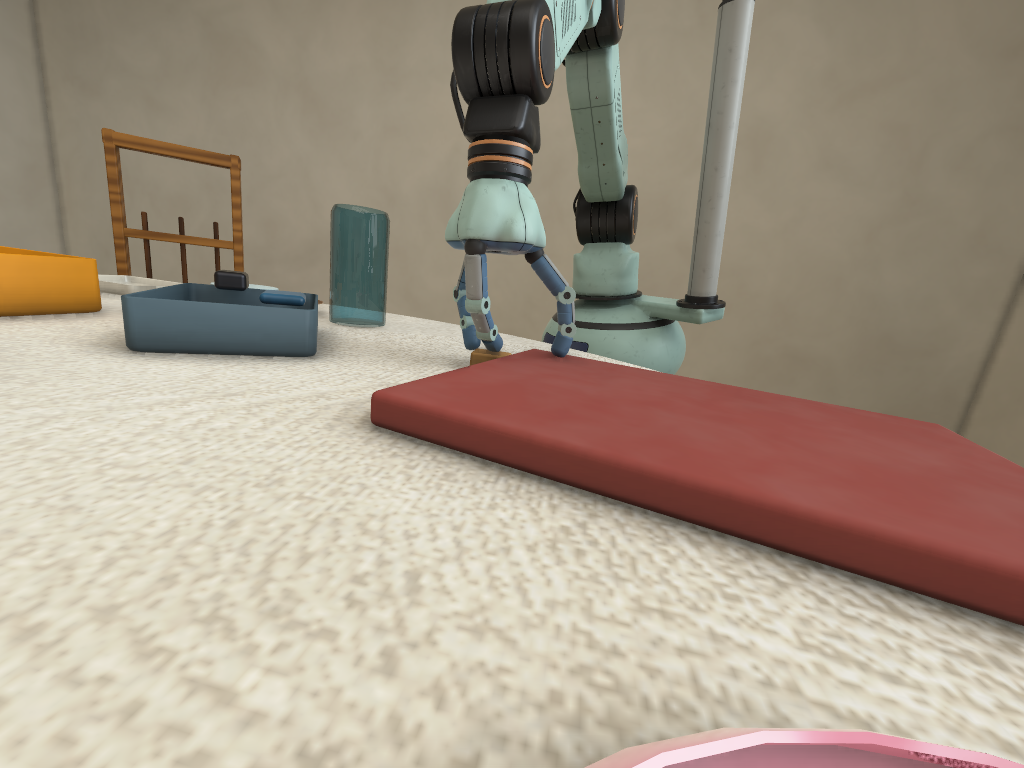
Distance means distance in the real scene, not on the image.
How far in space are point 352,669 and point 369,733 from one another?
0.052 ft

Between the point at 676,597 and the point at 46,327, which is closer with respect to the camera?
the point at 676,597

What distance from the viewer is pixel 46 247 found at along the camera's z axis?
8.552 ft

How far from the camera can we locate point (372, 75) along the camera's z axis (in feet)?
6.98

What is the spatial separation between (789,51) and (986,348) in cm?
160.4

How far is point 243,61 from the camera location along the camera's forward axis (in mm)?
2232

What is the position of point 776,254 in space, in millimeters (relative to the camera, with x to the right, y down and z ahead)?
(1253, -614, 1974)

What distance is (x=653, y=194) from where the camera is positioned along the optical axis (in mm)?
2013

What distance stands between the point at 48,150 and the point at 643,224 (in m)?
3.57

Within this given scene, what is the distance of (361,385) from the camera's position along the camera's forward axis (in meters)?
0.32

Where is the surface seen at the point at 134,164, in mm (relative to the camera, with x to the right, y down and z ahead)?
(-2248, -1307, 2480)

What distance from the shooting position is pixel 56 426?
0.650 feet

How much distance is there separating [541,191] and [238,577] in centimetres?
224.4

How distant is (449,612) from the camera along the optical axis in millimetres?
118

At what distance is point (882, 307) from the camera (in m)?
1.94

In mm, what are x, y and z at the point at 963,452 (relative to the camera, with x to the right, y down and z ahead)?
(284, 43, 262)

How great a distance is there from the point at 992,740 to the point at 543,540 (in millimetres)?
121

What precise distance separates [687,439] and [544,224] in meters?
2.09

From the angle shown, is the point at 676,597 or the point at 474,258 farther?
the point at 474,258

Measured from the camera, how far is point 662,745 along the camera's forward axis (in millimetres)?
73

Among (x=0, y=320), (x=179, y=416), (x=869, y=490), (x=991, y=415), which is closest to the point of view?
(x=869, y=490)

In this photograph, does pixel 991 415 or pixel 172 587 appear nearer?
pixel 172 587

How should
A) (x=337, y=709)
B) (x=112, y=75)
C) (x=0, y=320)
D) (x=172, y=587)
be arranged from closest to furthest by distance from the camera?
(x=337, y=709), (x=172, y=587), (x=0, y=320), (x=112, y=75)
